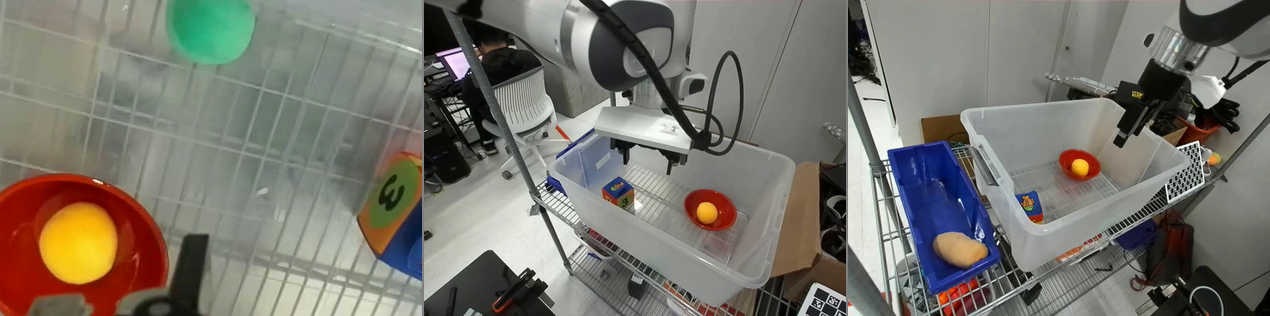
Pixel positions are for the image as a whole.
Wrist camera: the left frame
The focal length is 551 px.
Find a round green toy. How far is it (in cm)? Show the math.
Position in the image: (211, 19)
Opposite edges: (166, 12), (254, 29)
Apparent size = sqrt((254 - 166)^2 + (29 - 12)^2) = 90 px
True size: about 6.2 cm
Depth = focal length * true size / apparent size = 551 * 6.2 / 90 = 38.0 cm
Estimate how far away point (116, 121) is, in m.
0.467
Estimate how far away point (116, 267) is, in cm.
48.7
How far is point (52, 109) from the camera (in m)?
0.464
